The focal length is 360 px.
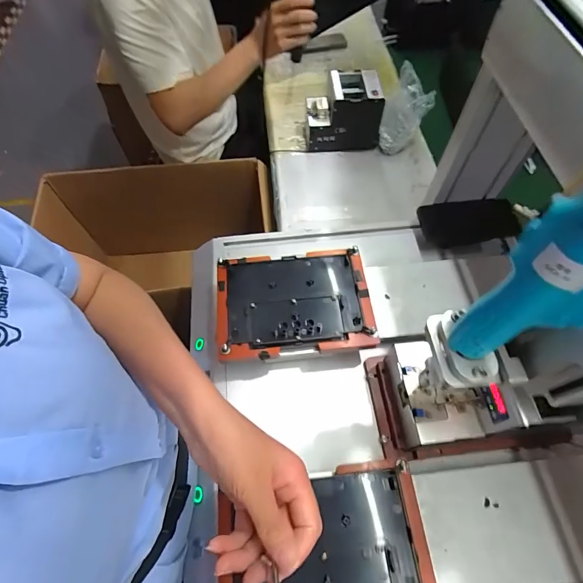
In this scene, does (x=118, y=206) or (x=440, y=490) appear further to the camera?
(x=118, y=206)

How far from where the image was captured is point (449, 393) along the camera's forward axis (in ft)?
1.352

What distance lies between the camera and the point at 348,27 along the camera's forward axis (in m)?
1.200

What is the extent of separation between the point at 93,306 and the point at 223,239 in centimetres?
31.3

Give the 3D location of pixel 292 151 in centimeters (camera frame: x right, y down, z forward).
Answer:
(0.4, -37.5, 96.8)

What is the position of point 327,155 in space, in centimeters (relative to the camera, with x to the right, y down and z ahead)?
(9.7, -36.7, 97.7)

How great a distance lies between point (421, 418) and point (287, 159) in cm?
77.5

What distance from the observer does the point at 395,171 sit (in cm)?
96.2

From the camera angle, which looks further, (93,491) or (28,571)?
(93,491)

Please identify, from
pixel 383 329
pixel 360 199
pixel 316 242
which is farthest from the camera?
pixel 360 199

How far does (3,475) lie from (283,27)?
88.3 cm

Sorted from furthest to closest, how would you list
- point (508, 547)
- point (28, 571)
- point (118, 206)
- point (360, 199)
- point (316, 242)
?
point (118, 206) > point (360, 199) > point (316, 242) > point (508, 547) > point (28, 571)

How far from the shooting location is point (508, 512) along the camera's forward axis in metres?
0.405

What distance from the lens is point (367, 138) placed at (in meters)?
0.935

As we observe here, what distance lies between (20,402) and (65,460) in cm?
4.4

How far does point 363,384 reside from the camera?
51.0cm

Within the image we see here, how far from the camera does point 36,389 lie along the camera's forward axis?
21.3 cm

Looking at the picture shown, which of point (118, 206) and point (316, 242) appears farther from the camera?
point (118, 206)

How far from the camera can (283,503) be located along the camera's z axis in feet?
0.899

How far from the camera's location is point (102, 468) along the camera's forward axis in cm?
23.3

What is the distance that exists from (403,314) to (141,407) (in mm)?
383

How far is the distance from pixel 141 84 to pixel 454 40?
1030 mm

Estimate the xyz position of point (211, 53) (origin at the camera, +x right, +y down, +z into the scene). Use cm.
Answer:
(-22.3, -66.0, 101.2)
